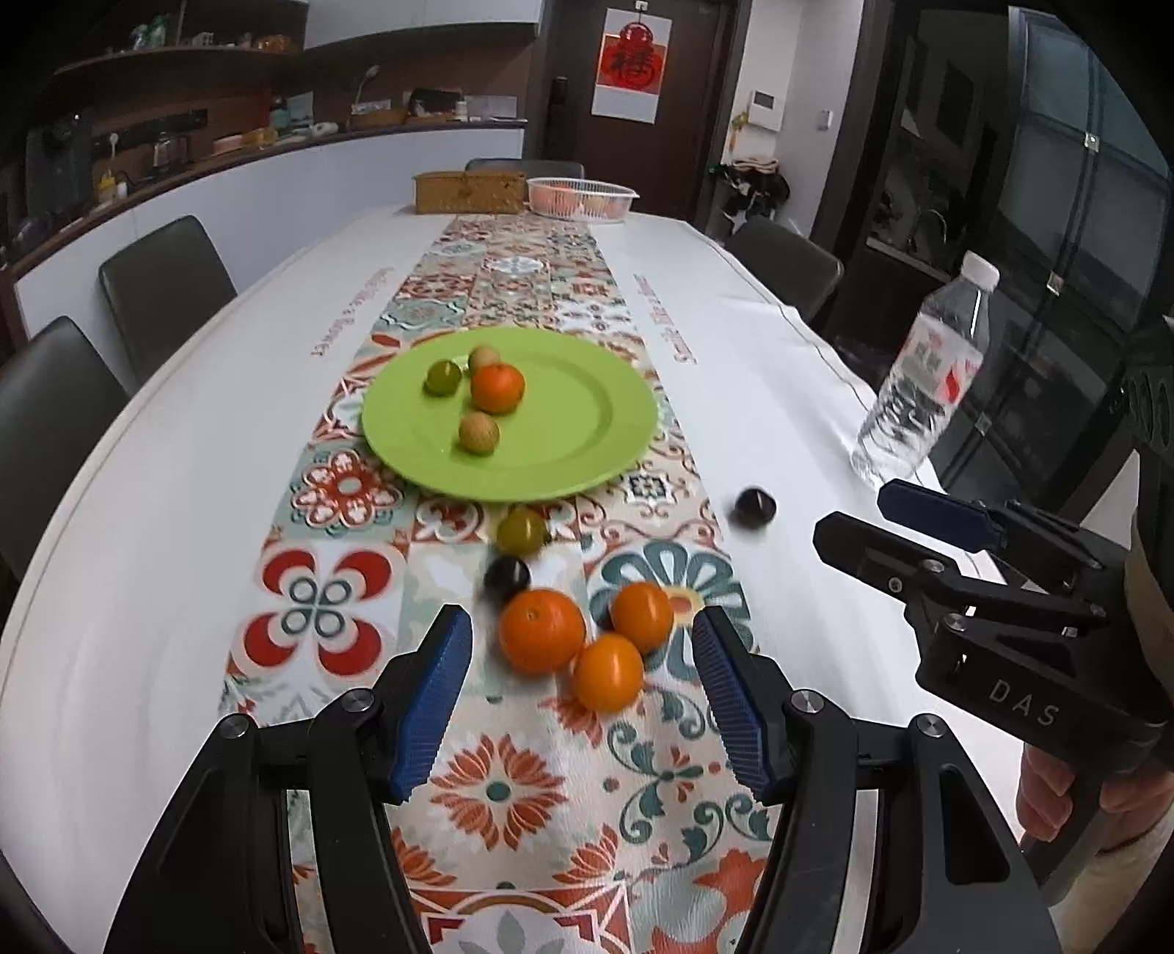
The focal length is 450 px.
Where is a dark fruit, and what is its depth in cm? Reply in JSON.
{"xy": [507, 574], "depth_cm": 21.2}
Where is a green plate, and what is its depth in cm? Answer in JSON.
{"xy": [585, 419], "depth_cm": 33.5}
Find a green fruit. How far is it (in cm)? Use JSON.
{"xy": [442, 382], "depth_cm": 32.6}
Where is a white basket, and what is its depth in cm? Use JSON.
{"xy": [572, 200], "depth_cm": 81.2}
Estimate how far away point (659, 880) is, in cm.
13.8
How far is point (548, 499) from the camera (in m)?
0.281
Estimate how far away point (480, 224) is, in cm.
77.7
